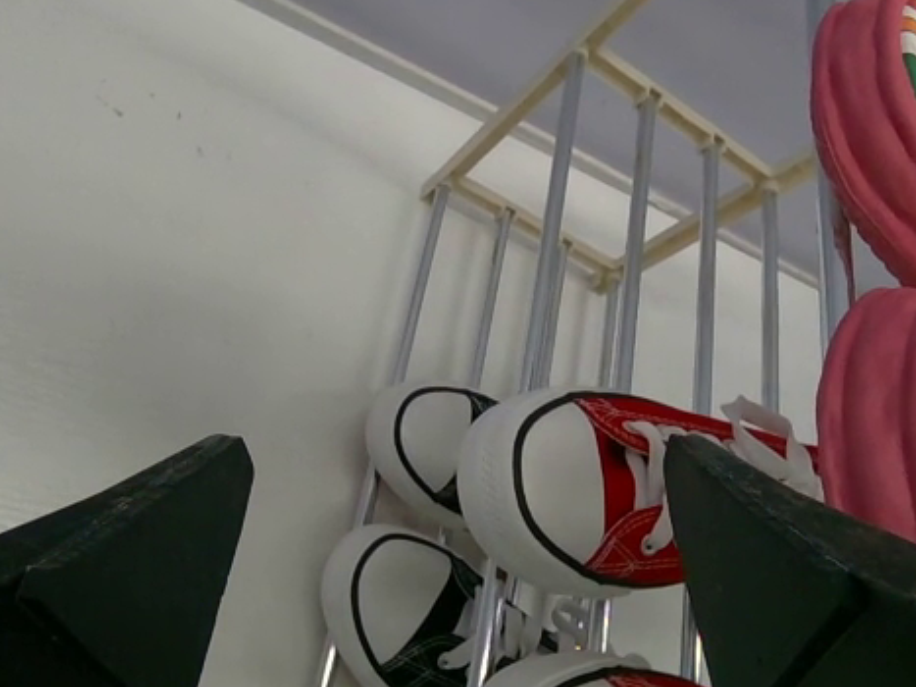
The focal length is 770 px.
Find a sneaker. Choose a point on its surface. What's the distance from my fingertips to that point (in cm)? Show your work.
Where the fingertips would meet: pixel (454, 446), depth ~ 14.9 cm
Sneaker: pixel (559, 474), depth ~ 29.6 cm
Ahead = object depth - fingertip depth = 29.6 - 14.9 = 14.7 cm
Right of the fingertips ~ 3.5 cm
Down from the fingertips ~ 2.7 cm
Total distance = sqrt(ahead**2 + right**2 + down**2) = sqrt(14.7**2 + 3.5**2 + 2.7**2) = 15.4 cm
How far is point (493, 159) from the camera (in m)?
0.655
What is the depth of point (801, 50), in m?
0.597
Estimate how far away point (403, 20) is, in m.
0.609
